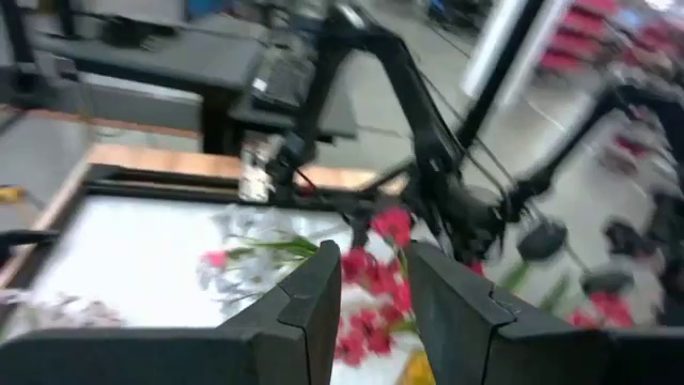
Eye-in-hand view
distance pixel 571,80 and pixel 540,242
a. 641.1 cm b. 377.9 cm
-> a.
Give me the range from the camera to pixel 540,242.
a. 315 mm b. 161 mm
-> a.
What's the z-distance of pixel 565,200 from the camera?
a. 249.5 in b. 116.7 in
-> b.
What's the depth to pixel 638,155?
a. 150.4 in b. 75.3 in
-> a.
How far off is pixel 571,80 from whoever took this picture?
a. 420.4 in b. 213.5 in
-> b.
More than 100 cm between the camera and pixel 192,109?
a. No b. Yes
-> b.
